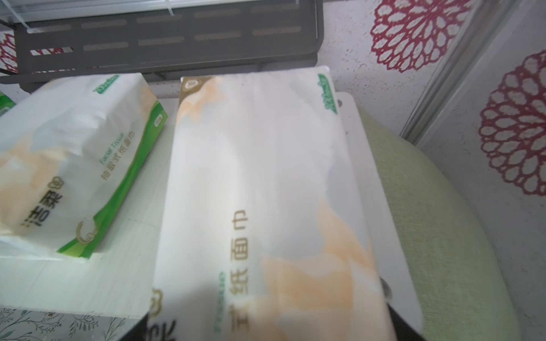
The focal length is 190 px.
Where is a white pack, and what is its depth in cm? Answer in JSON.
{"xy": [78, 135], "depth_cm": 12.3}
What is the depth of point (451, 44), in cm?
37.8
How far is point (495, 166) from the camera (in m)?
0.346
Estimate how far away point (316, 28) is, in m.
0.256
